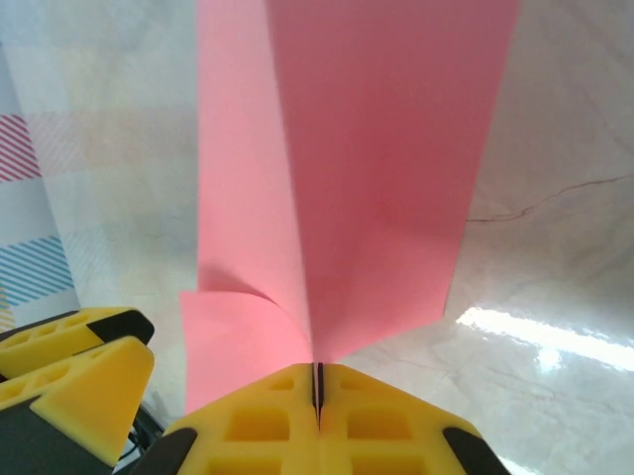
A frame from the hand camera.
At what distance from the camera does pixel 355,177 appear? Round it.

About 14 cm.

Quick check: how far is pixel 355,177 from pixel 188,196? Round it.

~13 cm

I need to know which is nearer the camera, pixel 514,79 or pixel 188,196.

Pixel 514,79 is closest.

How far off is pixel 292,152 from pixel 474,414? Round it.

Looks like 11 cm.

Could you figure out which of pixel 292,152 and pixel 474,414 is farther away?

pixel 292,152

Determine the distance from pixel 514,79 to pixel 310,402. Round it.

Just about 9 cm.

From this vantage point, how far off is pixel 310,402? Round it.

It's about 7 cm away.

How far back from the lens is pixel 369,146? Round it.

Close to 13 cm.

